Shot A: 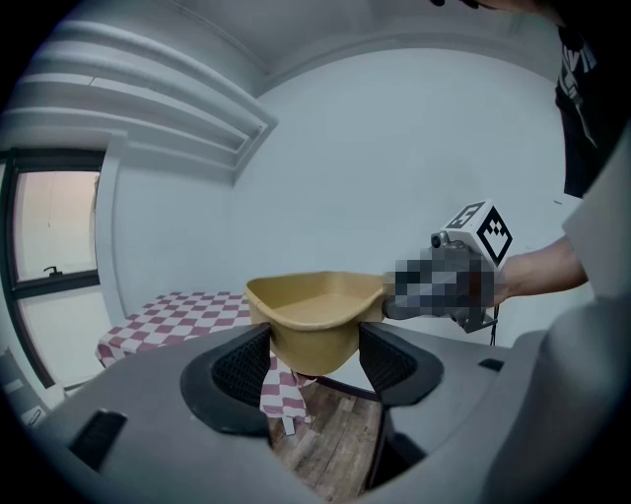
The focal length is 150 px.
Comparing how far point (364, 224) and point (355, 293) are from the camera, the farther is point (364, 224).
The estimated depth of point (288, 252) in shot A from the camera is 95.6 centimetres.
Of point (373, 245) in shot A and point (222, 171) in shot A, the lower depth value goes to point (373, 245) in shot A.
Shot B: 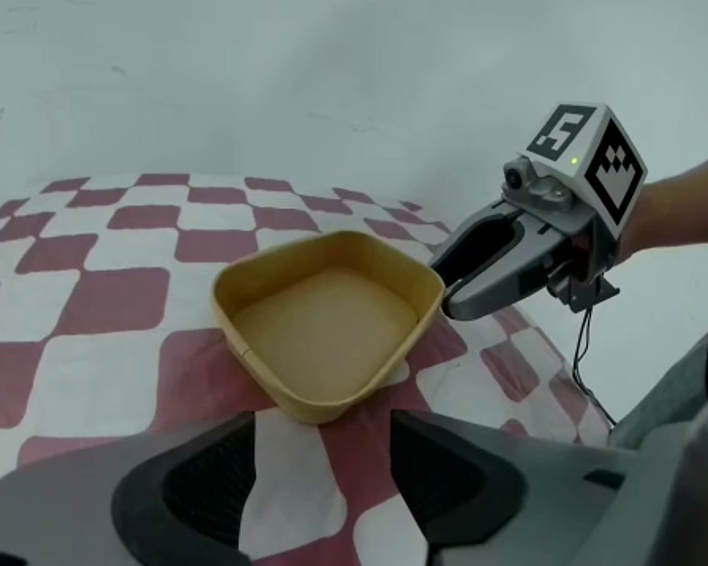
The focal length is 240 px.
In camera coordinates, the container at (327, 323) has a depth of 18.9 centimetres.
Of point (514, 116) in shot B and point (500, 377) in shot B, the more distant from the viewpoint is point (514, 116) in shot B.
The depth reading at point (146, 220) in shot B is 21.2 centimetres.
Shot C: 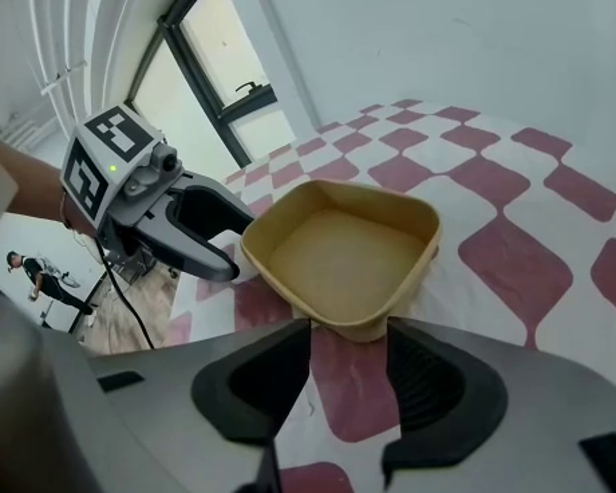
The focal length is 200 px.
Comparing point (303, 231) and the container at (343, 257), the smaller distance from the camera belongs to the container at (343, 257).
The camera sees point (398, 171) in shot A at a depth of 61.5 centimetres.
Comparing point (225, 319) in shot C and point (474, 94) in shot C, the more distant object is point (474, 94) in shot C.
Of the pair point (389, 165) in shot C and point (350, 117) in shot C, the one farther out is point (350, 117) in shot C.
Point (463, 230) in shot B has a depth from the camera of 21.8 centimetres.
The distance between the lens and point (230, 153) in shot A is 114.3 centimetres.
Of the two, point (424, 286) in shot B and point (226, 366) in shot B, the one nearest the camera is point (226, 366) in shot B.
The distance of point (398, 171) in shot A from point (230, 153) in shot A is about 143.2 centimetres.
